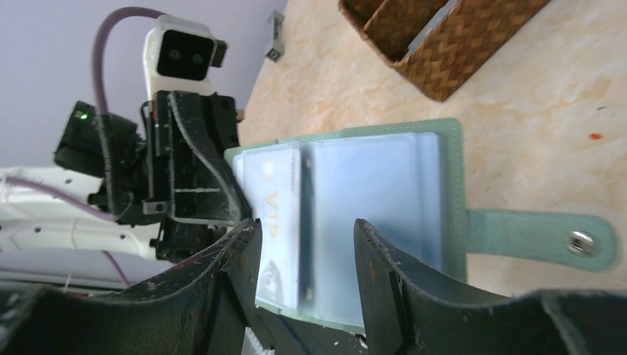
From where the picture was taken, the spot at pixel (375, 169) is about 0.148 m away.
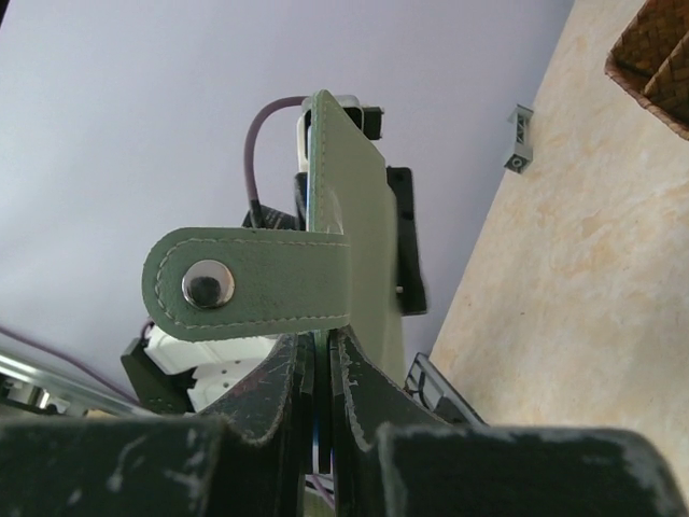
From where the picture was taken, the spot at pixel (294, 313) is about 0.108 m away.
